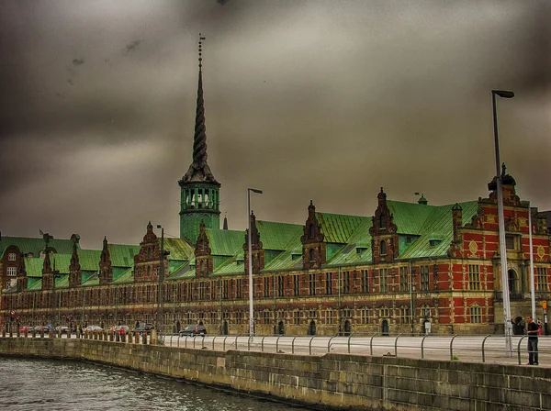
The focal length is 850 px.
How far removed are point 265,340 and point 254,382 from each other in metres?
17.2

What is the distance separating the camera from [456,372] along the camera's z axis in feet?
108

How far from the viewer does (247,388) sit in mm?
49531

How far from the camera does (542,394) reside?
2864 cm

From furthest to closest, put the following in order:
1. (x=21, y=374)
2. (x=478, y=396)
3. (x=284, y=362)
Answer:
(x=21, y=374), (x=284, y=362), (x=478, y=396)

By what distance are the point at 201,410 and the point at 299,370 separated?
224 inches

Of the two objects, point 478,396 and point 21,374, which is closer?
point 478,396

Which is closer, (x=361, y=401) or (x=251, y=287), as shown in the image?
(x=361, y=401)

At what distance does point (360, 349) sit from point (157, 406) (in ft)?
38.4

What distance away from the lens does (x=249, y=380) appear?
49.4 m

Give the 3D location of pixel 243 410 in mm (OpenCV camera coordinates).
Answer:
(-1629, 10554, 43719)

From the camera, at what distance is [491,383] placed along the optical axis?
31016 mm

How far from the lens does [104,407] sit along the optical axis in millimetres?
47781

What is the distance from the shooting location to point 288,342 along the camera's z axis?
60688 millimetres

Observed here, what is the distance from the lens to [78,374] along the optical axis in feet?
225

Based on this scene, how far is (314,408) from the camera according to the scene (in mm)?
42375

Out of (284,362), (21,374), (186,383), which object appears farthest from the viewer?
(21,374)

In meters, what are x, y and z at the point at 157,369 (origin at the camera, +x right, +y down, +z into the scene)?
(-8.94, 12.42, 64.44)

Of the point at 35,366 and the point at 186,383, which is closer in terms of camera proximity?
the point at 186,383

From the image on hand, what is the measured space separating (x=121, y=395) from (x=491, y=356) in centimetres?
2474

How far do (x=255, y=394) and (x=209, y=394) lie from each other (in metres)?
3.92

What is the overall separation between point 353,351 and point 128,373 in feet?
92.7

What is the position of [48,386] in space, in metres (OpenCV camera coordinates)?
(-15.90, 12.69, 59.47)
